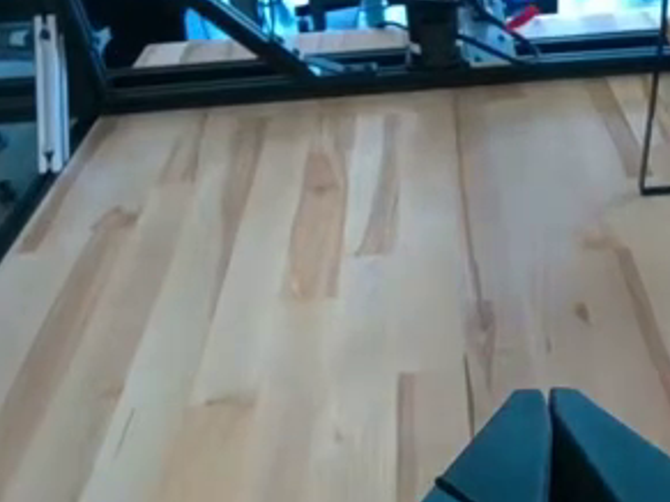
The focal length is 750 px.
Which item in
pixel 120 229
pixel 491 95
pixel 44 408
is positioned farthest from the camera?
pixel 491 95

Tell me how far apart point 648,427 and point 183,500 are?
0.872 ft

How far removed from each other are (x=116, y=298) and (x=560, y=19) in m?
0.585

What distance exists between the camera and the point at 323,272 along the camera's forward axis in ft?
1.880

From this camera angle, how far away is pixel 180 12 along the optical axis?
88.2 centimetres

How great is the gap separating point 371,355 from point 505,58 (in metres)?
0.429

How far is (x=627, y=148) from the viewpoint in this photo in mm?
649

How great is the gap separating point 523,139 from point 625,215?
5.87 inches

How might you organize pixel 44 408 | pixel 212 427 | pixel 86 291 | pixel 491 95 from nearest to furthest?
1. pixel 212 427
2. pixel 44 408
3. pixel 86 291
4. pixel 491 95

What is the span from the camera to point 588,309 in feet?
1.611

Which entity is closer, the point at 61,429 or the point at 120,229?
the point at 61,429

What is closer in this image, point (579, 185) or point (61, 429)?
point (61, 429)

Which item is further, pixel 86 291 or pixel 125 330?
pixel 86 291

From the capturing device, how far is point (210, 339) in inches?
21.01

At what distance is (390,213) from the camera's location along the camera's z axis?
62.5 cm

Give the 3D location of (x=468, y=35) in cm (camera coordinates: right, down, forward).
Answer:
(14.2, -22.6, 79.0)

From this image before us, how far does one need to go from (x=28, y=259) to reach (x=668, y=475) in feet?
2.094

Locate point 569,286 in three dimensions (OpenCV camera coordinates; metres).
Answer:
(0.167, 0.025, 0.514)

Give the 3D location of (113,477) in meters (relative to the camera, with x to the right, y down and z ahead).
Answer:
(-0.123, 0.130, 0.452)

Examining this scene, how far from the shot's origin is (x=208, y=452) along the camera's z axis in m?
0.454

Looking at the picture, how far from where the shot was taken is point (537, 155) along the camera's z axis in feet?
2.170

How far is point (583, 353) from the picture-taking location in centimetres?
46.0

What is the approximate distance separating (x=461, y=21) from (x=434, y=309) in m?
0.385
